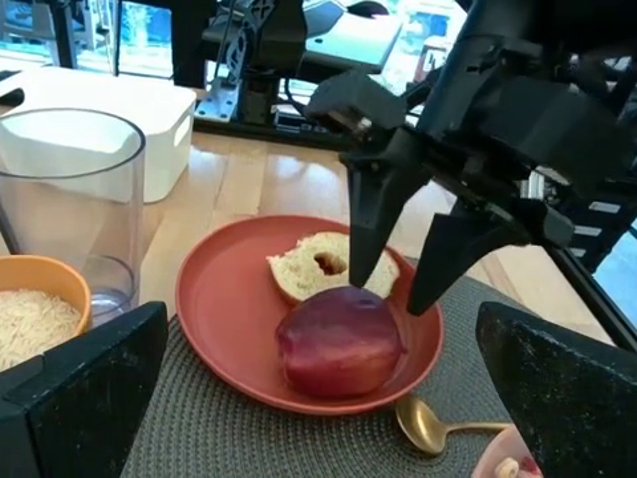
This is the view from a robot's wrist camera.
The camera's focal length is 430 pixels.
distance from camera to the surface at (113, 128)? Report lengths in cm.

25.7

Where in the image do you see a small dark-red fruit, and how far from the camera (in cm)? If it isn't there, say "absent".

(341, 341), 25.7 centimeters

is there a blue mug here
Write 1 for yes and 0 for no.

0

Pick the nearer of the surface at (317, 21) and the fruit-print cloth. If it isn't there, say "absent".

absent

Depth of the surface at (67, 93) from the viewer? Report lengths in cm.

47.1

